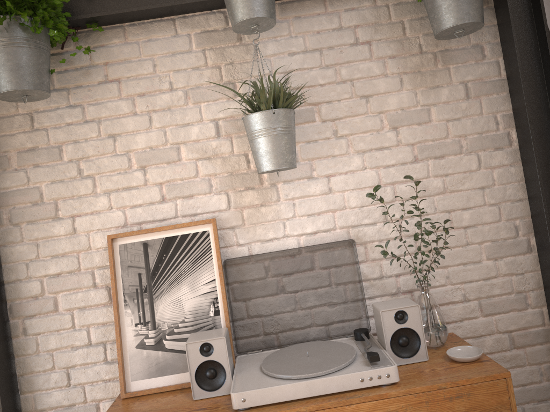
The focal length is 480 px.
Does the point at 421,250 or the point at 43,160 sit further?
the point at 43,160

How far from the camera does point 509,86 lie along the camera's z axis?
1.88 metres

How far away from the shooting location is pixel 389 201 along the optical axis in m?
1.87

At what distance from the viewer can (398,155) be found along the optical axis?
6.15 feet

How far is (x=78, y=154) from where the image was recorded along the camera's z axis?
1845 mm

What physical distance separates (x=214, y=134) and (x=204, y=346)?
79cm

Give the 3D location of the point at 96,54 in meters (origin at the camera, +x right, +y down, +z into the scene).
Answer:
(-0.70, -0.51, 1.86)

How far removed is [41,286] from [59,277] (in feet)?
0.25

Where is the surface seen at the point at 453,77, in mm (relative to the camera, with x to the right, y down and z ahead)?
(710, -431, 1892)

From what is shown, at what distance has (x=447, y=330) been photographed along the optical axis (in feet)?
5.53

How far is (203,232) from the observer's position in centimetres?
180

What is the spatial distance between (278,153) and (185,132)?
1.47 feet

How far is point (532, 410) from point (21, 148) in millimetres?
2227

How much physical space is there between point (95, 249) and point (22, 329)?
41 cm

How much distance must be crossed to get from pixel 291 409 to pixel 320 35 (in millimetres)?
1351

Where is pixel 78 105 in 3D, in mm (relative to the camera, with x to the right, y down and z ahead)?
(-766, -311, 1853)

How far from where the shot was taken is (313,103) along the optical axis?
6.15ft

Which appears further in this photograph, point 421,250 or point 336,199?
point 336,199

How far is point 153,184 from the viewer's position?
1.85m

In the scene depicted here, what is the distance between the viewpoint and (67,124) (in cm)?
185
